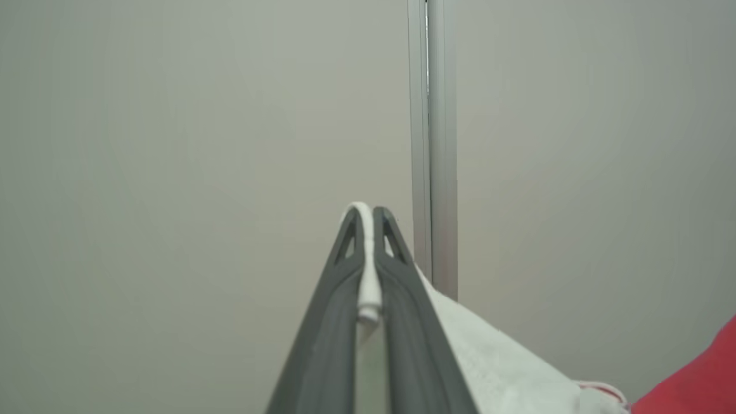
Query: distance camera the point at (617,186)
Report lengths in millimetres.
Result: It's about 510 millimetres away.
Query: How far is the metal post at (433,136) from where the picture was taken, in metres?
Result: Roughly 0.435 metres from the viewpoint.
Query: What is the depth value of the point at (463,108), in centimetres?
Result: It's roughly 43.2 centimetres from the lens.
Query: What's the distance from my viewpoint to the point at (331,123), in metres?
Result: It's roughly 0.388 metres from the lens.
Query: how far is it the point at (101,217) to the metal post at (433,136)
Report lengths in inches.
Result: 15.9 inches or so.
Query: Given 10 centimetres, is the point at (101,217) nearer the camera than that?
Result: No.
